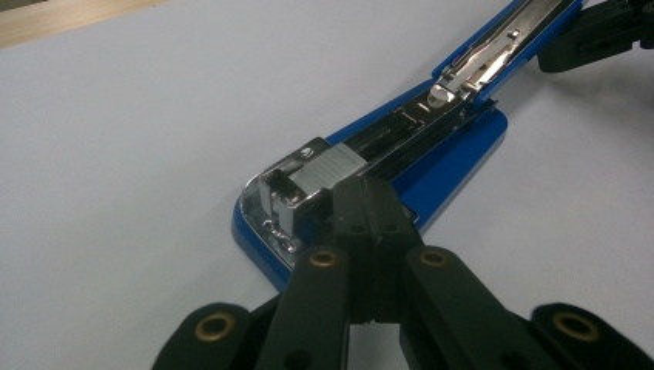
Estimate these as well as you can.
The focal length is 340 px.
1. Depth-wise, which is further back, the surface at column 329, row 205 or the surface at column 256, row 171? Tell me briefly.
The surface at column 256, row 171 sits farther back.
2. Let me know the depth of the surface at column 105, row 204. Tell me briefly.
The surface at column 105, row 204 sits about 132mm away.
3. Give me the depth of the surface at column 36, row 236. Tell me briefly.
Roughly 122mm from the viewpoint.
